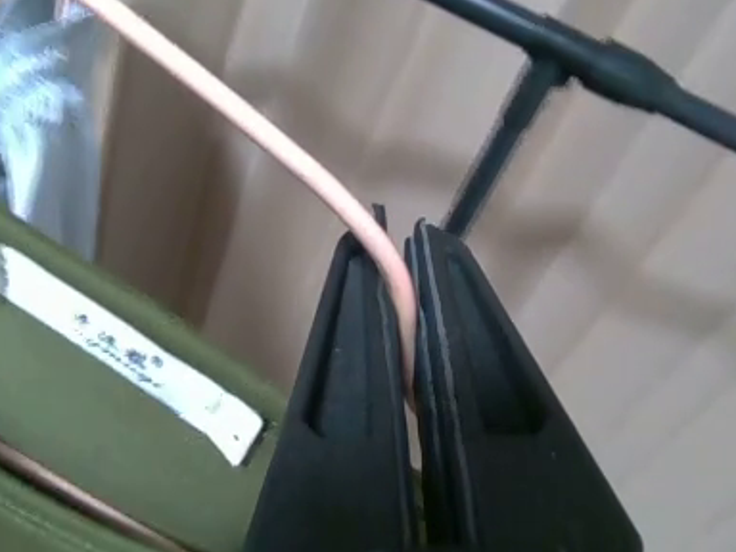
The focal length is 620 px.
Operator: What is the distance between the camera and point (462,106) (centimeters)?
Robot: 69.3
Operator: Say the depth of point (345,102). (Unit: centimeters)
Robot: 71.9
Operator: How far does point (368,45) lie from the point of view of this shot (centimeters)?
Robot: 67.6
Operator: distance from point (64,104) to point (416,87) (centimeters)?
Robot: 39.7
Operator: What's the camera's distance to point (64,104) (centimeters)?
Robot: 40.4
